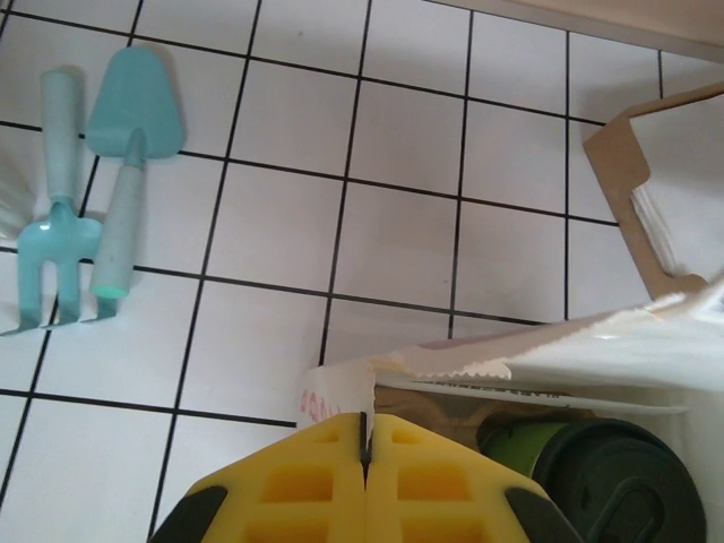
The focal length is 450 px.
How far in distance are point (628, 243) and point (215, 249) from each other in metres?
0.35

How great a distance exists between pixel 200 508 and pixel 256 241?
0.31 metres

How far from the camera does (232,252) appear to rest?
35.2cm

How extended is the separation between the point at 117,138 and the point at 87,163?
31 mm

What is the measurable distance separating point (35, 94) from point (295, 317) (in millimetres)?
279

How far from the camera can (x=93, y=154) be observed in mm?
353

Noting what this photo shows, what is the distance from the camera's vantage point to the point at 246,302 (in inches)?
13.59

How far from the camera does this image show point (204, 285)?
13.54 inches

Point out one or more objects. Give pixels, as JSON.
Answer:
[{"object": "bag", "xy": [509, 364]}, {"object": "coffee", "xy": [605, 485]}]

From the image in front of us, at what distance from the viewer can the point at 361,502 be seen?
0.06 meters

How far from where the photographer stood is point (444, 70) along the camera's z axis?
0.41 meters

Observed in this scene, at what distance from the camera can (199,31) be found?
391 millimetres

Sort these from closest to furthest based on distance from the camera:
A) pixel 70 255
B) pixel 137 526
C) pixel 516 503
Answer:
1. pixel 516 503
2. pixel 137 526
3. pixel 70 255

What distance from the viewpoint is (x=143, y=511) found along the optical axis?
305mm

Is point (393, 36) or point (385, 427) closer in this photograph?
point (385, 427)

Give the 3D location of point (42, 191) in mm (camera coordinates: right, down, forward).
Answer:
(-246, -64, 343)

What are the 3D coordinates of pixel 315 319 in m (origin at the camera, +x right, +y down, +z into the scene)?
(-0.035, 0.035, 0.349)

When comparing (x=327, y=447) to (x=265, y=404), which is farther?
(x=265, y=404)
